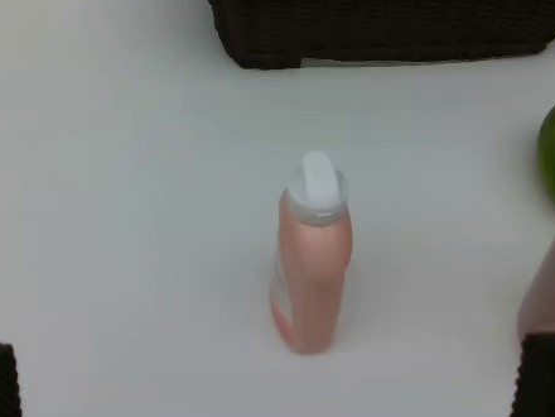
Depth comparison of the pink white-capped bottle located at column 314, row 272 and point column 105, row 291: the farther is point column 105, row 291.
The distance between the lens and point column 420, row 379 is 40.4cm.
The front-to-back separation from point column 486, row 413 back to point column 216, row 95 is 12.3cm.
